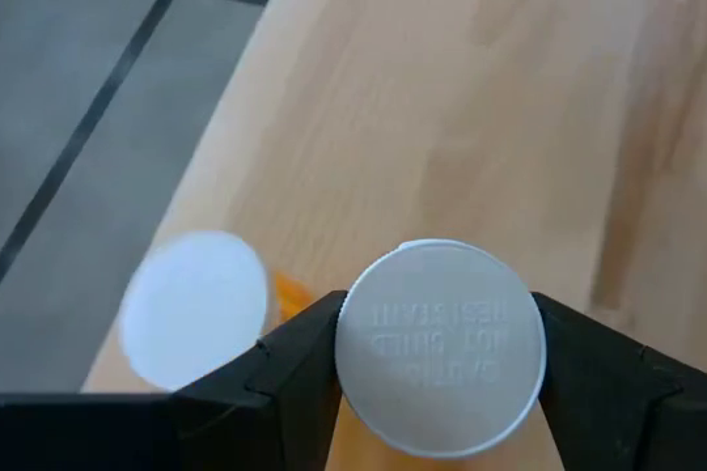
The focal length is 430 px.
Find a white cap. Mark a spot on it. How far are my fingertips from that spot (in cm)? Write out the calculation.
Where the fingertips would meet: pixel (443, 313), depth ≈ 11.0 cm
White cap: pixel (194, 309), depth ≈ 11.4 cm
Forward = object depth - fingertip depth = 11.4 - 11.0 = 0.4 cm
Right of the fingertips ≈ -6.7 cm
Down from the fingertips ≈ 0.0 cm
Distance = √(forward² + right² + down²) = √(0.4² + (-6.7)² + 0.0²) = 6.7 cm
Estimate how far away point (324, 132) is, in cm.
20.8
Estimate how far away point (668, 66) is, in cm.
36.1
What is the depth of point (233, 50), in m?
1.580
